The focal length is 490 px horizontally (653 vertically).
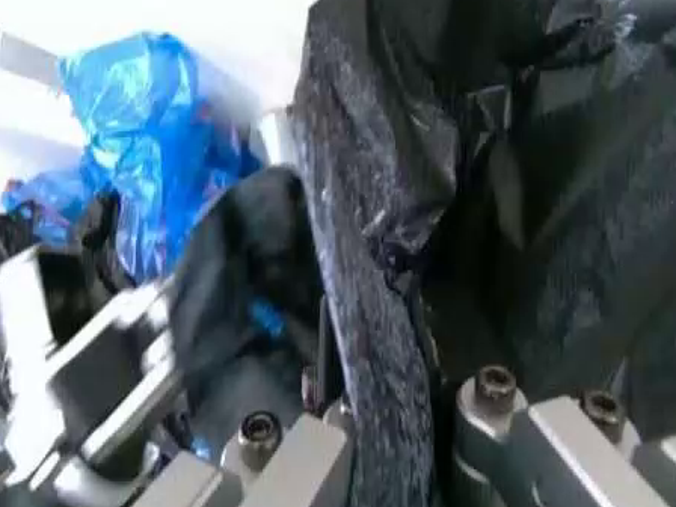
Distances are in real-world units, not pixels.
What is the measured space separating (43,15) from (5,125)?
2.020 feet

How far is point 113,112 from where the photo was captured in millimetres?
685

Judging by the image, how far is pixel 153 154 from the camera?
711 mm

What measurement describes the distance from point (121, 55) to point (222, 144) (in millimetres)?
185

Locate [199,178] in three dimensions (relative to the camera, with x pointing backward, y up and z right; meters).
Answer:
(-0.773, 0.087, -0.218)

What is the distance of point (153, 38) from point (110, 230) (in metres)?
0.27

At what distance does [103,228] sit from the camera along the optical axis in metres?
0.81

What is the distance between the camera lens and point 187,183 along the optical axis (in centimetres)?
75.7

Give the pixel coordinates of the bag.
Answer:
(577,159)

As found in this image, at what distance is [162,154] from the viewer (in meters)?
0.72

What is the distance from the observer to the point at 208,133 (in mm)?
778

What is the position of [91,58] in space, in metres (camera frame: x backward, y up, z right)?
(-0.685, 0.205, -0.347)

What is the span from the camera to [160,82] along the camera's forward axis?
0.69 metres

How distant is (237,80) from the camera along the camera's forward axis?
30.69 inches
